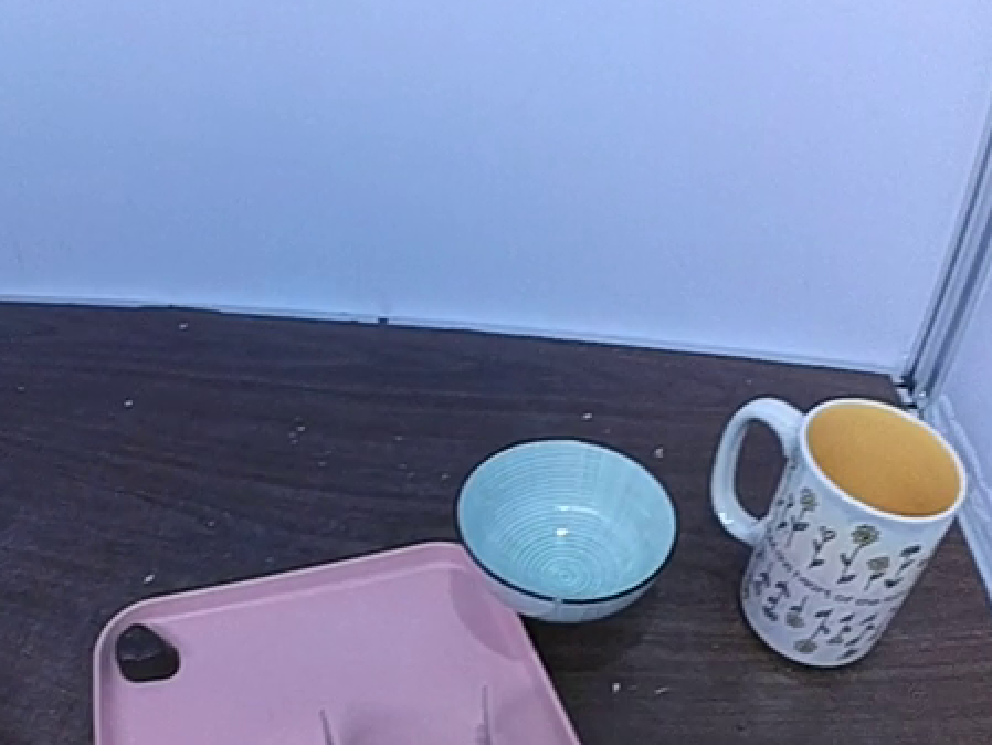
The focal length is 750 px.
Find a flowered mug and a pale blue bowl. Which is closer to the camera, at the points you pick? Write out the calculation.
Flowered mug: pixel (838, 496), depth ≈ 30.0 cm
Pale blue bowl: pixel (568, 522), depth ≈ 41.9 cm
Compare the depths: 30.0 < 41.9
Closer: flowered mug
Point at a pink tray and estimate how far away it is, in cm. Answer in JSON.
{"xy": [392, 639], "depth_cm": 37.3}
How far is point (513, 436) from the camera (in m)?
0.51
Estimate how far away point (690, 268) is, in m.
0.59
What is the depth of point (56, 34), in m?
0.51
